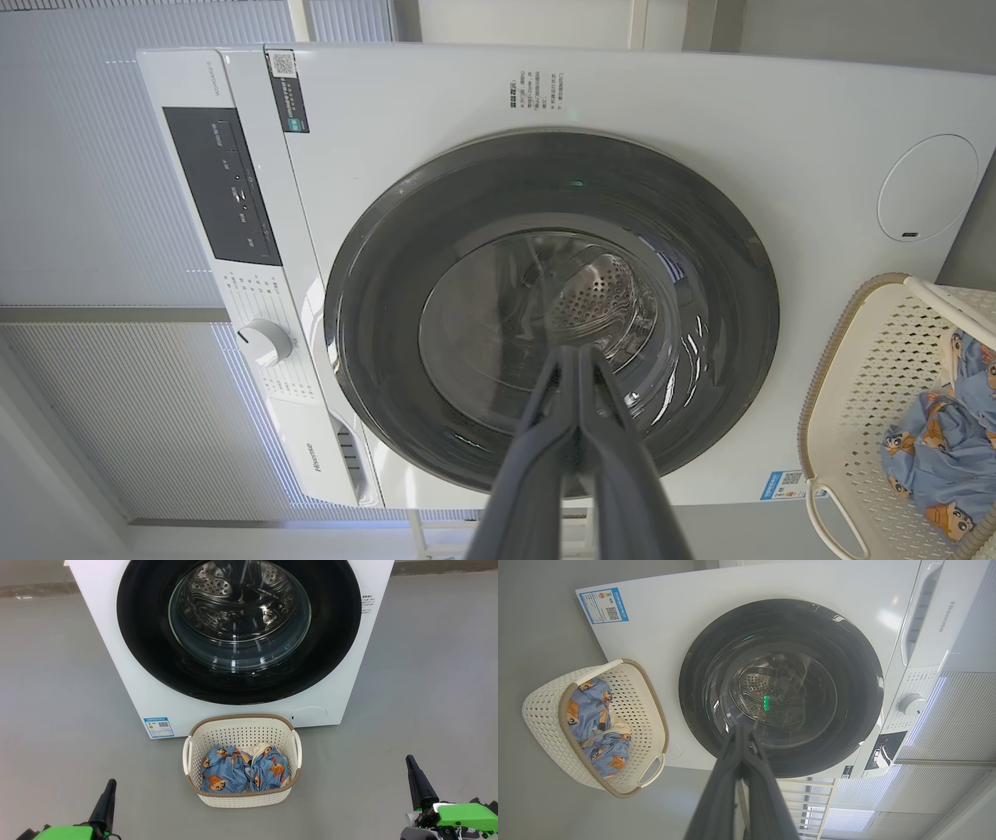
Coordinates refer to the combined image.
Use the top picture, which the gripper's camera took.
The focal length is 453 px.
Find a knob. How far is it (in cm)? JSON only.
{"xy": [264, 342], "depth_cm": 47.5}
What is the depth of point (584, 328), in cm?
56.1
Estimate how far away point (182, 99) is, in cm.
36.5
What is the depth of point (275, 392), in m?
0.52
